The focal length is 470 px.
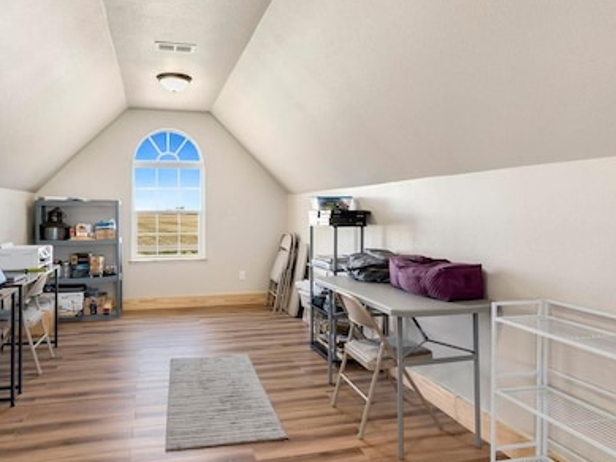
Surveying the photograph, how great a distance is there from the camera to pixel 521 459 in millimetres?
2277

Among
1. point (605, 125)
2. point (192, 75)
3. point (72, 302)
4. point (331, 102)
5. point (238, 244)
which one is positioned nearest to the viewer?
point (605, 125)

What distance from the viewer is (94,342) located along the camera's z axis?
464cm

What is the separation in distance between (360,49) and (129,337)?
12.2 ft

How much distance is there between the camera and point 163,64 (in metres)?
4.25

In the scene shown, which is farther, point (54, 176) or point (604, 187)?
point (54, 176)

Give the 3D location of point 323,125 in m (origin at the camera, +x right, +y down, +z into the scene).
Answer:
(0.12, -0.89, 4.06)

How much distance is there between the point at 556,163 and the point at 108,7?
2857 mm

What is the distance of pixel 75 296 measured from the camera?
5.49 meters

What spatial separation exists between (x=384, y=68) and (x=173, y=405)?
100 inches

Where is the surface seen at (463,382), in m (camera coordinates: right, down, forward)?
(0.99, 0.98, 3.09)

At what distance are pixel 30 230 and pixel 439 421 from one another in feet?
17.0

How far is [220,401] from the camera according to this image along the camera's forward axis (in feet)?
10.6

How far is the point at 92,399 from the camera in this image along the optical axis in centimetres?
321

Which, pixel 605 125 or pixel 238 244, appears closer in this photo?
pixel 605 125

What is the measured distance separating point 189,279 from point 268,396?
3478 millimetres

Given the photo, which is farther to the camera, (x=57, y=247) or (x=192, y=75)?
(x=57, y=247)

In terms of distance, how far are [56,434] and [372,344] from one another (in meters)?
2.01

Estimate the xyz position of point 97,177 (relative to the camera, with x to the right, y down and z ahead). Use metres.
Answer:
(-2.80, -0.70, 6.07)

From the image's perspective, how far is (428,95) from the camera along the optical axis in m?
2.71

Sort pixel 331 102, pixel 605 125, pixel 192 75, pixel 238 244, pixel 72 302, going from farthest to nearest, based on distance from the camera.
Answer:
pixel 238 244, pixel 72 302, pixel 192 75, pixel 331 102, pixel 605 125

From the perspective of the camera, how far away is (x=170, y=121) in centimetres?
631

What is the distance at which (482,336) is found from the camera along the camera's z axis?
2991mm
